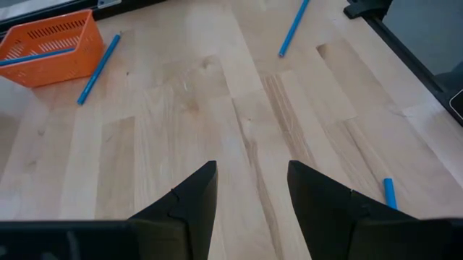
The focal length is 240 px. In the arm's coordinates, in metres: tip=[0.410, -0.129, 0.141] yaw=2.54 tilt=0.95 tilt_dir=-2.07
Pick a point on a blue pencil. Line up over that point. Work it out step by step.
Blue pencil: pixel (36, 56)
Spot straight below the gripper: (264, 234)
Error right in the picture ≈ -0.341 m
Error up in the picture ≈ 0.261 m
Picture right, in the arm's axes = (cos(yaw), sin(yaw)) = (cos(2.54), sin(2.54)) = (-0.824, 0.566)
Picture up, in the arm's axes = (-sin(yaw), cos(yaw)) = (-0.566, -0.824)
Move = error right × picture right + error up × picture up = -0.341 × (-0.824, 0.566) + 0.261 × (-0.566, -0.824) = (0.133, -0.408) m
Goal = tip + move = (0.410, -0.129) + (0.133, -0.408) = (0.543, -0.537) m
Length of the move = √(0.133² + (-0.408)²) = 0.429 m
Lined up already (within 0.02 m)? 0.429 ≥ 0.02, so no
